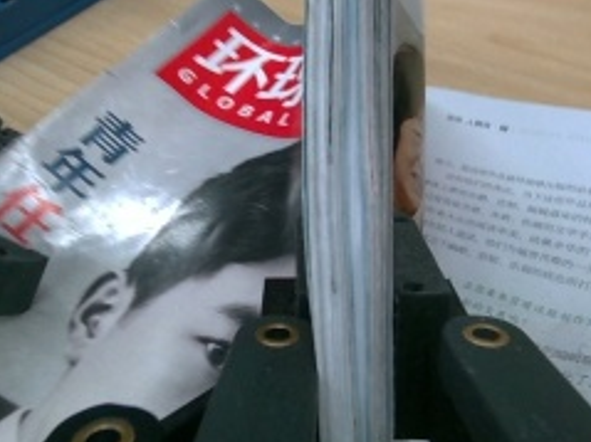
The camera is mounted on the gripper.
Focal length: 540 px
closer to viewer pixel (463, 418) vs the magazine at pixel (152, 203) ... pixel (463, 418)
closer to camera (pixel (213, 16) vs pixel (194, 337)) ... pixel (194, 337)
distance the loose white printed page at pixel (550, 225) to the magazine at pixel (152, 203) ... 13.2 centimetres
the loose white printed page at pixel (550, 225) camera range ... 16.6 centimetres
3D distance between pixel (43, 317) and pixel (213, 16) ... 13.6 centimetres
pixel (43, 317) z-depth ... 17.0 centimetres
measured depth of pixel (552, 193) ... 17.3 centimetres
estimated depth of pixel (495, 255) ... 16.3 centimetres
